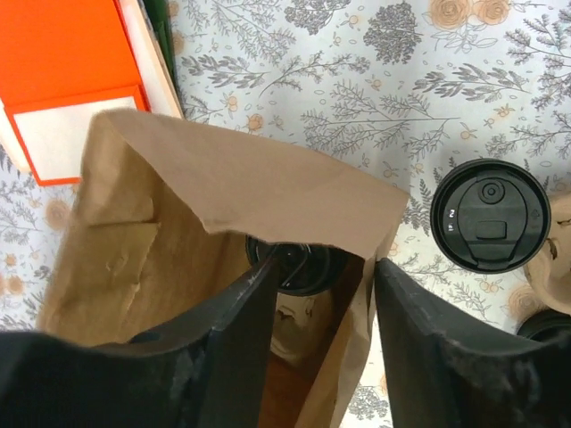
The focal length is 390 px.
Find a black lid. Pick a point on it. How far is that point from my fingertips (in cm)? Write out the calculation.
Where the fingertips would meet: at (324, 266), depth ~ 14.9 cm
Black lid: at (489, 207), depth ~ 28.6 cm
Ahead = object depth - fingertip depth = 28.6 - 14.9 = 13.7 cm
Right of the fingertips ~ 12.2 cm
Down from the fingertips ~ -2.7 cm
Straight-line distance = sqrt(ahead**2 + right**2 + down**2) = sqrt(13.7**2 + 12.2**2 + (-2.7)**2) = 18.5 cm
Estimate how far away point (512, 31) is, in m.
0.377
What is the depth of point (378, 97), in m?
0.415
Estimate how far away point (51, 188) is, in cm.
53.6
